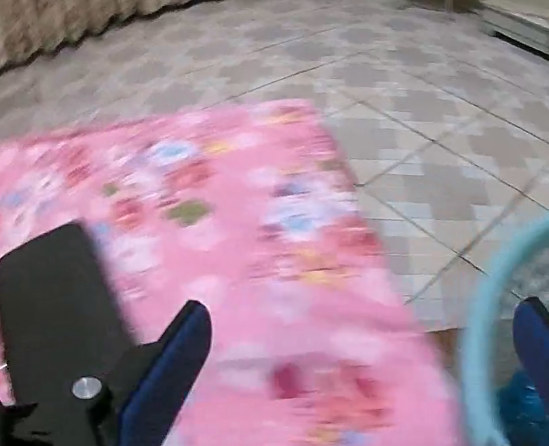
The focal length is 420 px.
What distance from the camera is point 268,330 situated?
0.21 meters

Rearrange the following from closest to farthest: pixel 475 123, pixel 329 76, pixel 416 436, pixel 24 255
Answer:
pixel 416 436 → pixel 24 255 → pixel 475 123 → pixel 329 76

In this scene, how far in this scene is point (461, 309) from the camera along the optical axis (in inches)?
29.05

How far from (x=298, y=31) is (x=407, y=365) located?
6.195 feet

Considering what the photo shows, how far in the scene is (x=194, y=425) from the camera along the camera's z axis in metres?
0.17

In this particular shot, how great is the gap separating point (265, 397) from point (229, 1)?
2520 millimetres

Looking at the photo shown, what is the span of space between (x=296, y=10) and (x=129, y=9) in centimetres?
95.7

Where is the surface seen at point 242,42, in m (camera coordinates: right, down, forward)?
(-0.168, -0.793, 1.753)

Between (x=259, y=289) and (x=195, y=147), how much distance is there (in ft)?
0.49

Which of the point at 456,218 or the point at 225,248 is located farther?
the point at 456,218

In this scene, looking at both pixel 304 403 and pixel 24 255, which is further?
pixel 24 255

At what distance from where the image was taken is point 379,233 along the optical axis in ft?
2.95

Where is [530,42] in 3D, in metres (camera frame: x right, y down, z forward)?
(1.185, -0.853, 1.591)

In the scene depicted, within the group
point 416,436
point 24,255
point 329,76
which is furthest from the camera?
point 329,76

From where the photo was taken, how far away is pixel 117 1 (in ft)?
6.51

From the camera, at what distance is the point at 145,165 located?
31.8 centimetres

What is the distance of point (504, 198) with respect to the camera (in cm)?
93.7

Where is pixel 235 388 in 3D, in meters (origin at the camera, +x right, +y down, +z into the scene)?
(-0.021, 0.077, 0.187)

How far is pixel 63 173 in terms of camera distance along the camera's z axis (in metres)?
0.32

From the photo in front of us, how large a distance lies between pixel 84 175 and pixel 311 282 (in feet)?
0.68

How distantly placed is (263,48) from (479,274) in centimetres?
131.8

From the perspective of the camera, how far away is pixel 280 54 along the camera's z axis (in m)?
1.63

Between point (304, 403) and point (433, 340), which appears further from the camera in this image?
point (433, 340)
